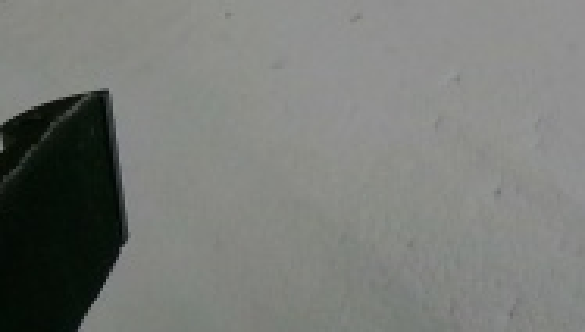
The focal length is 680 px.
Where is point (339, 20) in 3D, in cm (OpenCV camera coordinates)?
(1.6, -4.9, 22.4)

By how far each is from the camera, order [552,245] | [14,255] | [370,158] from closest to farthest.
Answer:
1. [14,255]
2. [552,245]
3. [370,158]

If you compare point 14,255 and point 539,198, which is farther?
point 539,198

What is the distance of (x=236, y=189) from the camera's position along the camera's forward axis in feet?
0.615

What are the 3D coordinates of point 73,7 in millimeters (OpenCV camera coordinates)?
(-77, -57, 244)

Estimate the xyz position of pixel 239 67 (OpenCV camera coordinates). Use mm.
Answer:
(-16, -32, 216)

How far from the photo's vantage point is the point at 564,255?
16.3cm

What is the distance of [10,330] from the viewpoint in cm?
7.3

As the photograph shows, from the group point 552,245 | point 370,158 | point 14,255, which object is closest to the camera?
point 14,255

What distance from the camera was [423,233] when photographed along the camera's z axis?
172 mm

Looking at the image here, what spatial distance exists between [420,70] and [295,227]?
6.5cm

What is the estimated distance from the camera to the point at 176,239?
0.592 ft

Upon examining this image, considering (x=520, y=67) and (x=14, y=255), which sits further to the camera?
(x=520, y=67)

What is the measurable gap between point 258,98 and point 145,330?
0.075 m

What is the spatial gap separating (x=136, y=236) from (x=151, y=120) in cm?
4.0

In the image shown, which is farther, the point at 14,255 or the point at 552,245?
the point at 552,245

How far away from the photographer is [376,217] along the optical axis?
0.176 meters

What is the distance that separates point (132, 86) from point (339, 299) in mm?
98

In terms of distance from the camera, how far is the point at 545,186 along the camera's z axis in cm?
17.5

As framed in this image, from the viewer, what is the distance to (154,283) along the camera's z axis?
173 mm

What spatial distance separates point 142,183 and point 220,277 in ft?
0.127

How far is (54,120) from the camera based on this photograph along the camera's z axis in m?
0.083

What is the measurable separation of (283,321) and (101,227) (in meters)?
0.080
